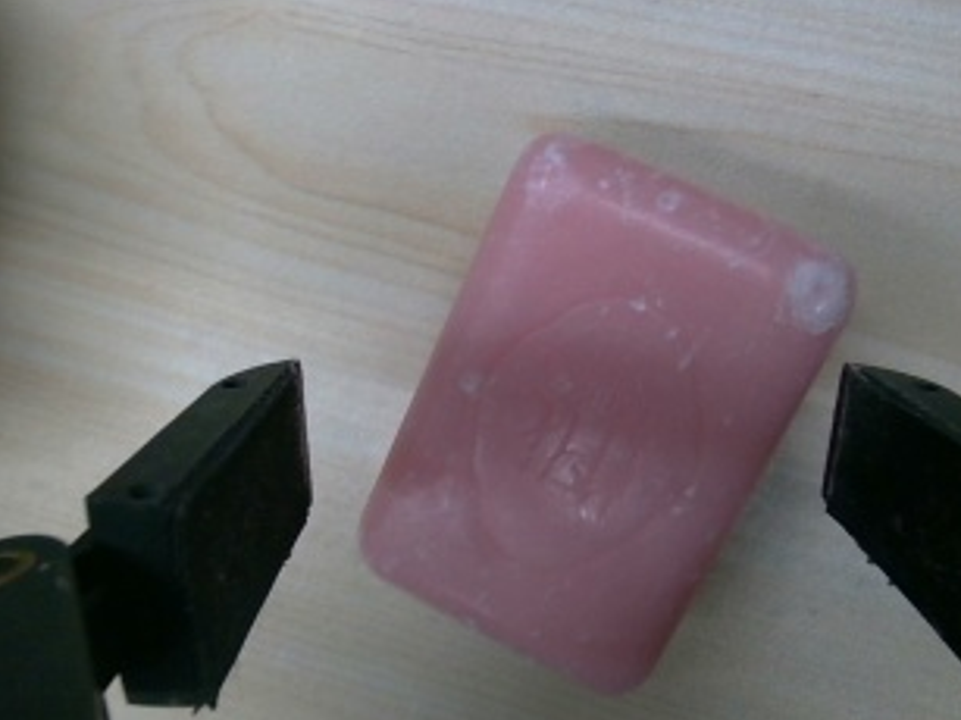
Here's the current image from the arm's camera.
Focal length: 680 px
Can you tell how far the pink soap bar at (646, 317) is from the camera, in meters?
About 0.097 m.
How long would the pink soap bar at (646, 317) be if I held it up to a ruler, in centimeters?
About 7.6 cm.
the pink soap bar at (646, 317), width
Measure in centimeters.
About 5.1 cm.
